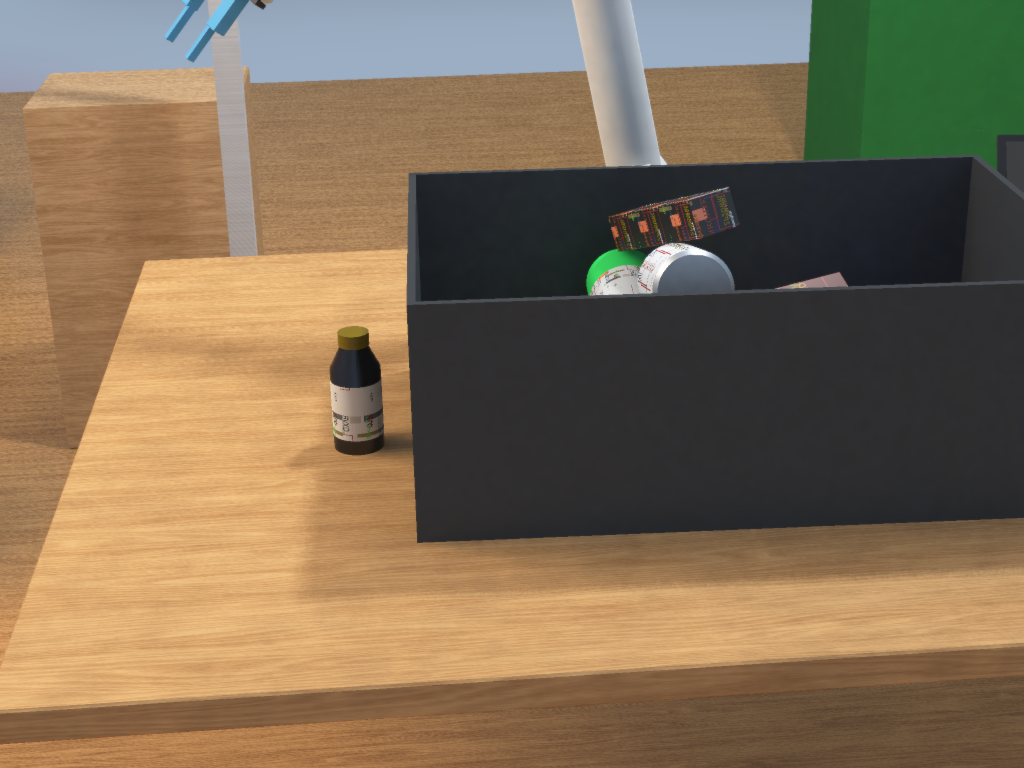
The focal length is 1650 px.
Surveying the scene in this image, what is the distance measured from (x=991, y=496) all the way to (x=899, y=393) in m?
0.135

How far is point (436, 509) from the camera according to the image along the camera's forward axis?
1421mm

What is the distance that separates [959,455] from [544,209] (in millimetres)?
526

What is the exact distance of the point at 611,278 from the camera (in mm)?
1662

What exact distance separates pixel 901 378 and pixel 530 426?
1.039ft

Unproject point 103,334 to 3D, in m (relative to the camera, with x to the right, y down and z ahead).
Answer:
(-0.747, -0.091, 3.016)

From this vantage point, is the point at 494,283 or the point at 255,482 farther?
the point at 494,283

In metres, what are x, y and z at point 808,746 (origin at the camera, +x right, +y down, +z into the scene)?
(0.394, 0.482, 2.193)

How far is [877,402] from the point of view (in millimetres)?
1404

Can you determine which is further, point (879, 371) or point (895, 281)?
point (895, 281)

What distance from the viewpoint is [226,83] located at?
2.749 metres

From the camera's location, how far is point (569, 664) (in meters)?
1.250

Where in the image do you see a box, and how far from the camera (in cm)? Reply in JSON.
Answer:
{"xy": [675, 220], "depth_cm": 155.5}

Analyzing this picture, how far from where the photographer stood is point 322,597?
1.349 metres

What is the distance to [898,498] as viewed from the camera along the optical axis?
1441 mm

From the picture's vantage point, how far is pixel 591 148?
5.051m

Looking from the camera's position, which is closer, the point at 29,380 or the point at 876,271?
the point at 876,271

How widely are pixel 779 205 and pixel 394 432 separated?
47.5 cm
